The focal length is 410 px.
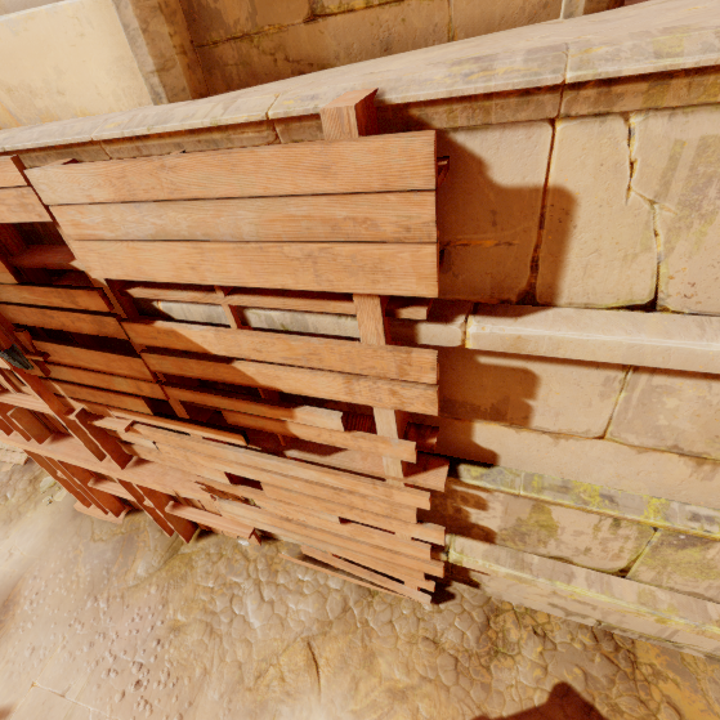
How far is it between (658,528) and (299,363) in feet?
7.54

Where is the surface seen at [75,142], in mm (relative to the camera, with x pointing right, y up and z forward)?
(-1425, 1087, 1992)

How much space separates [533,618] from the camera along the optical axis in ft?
12.2

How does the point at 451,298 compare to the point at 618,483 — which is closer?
the point at 451,298

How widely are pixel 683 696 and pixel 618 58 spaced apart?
167 inches

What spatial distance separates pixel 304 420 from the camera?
2.55 metres

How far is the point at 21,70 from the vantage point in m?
2.47

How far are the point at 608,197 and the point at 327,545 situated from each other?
3485 millimetres

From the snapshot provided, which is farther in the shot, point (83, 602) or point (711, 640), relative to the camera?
point (83, 602)

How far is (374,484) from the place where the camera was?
9.19 feet

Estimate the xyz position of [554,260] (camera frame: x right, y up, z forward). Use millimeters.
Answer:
(784, 402, 1711)

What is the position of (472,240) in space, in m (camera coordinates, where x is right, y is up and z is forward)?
(0.47, 0.50, 1.76)

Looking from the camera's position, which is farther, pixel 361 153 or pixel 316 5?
pixel 316 5

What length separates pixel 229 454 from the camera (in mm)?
3236

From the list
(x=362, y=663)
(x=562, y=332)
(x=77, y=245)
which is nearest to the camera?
(x=562, y=332)

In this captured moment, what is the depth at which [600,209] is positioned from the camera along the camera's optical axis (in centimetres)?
153

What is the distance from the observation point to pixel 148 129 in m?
1.82

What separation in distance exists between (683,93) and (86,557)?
708 cm

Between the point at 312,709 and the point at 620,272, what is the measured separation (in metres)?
4.25

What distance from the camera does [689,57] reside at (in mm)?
1165

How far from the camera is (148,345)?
2699 mm

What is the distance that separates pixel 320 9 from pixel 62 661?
21.3 feet

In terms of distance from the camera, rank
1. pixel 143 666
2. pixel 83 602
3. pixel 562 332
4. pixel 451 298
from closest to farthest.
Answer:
pixel 562 332 → pixel 451 298 → pixel 143 666 → pixel 83 602
